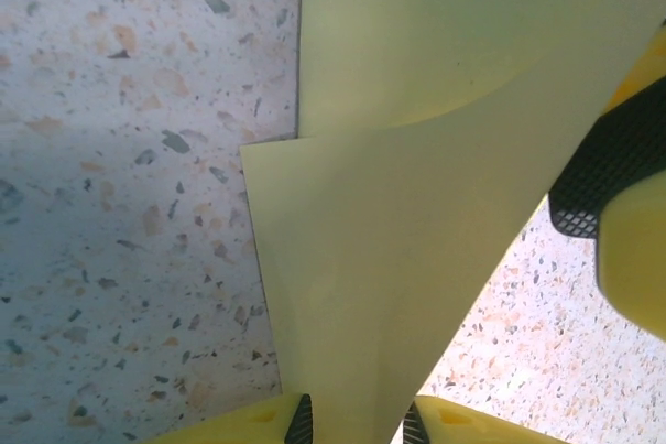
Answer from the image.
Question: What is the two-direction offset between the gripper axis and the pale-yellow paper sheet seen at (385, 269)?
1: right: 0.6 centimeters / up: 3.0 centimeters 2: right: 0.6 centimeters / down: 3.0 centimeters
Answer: 1

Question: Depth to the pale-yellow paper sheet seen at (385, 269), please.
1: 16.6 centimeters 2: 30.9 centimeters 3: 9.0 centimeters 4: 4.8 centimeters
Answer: 3

